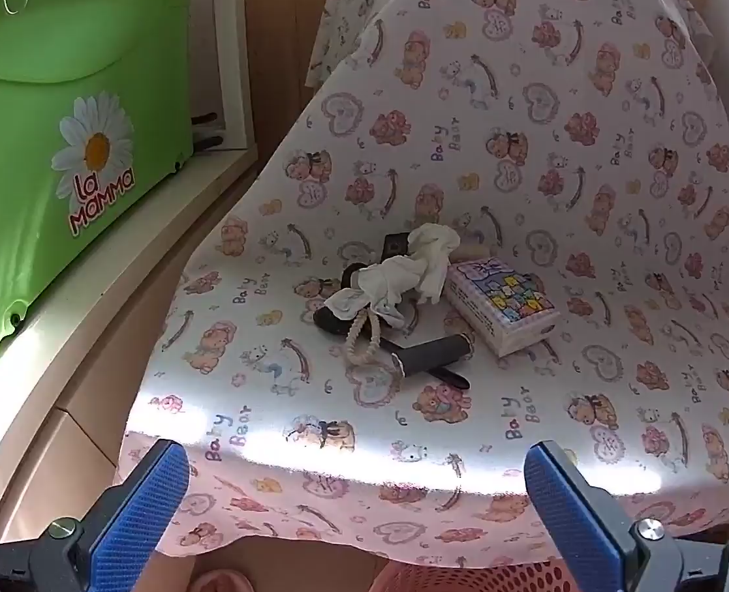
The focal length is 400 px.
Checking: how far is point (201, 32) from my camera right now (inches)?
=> 16.1
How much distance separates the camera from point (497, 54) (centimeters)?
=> 27.3
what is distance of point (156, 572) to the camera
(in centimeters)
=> 33.0
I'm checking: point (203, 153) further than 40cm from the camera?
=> Yep
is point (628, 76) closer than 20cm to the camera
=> Nope
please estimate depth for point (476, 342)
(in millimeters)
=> 267
